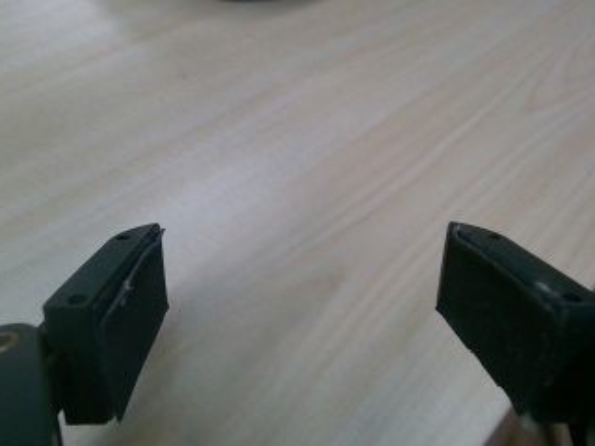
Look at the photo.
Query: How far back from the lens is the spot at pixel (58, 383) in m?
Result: 0.063 m
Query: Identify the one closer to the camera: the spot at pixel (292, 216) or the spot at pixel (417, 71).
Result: The spot at pixel (292, 216)
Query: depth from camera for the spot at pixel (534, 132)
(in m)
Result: 0.204 m
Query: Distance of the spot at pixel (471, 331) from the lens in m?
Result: 0.088 m
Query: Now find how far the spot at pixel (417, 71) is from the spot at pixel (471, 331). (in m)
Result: 0.145 m
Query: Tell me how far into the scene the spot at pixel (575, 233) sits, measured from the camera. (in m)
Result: 0.186 m
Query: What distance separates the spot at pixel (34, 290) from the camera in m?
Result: 0.113 m
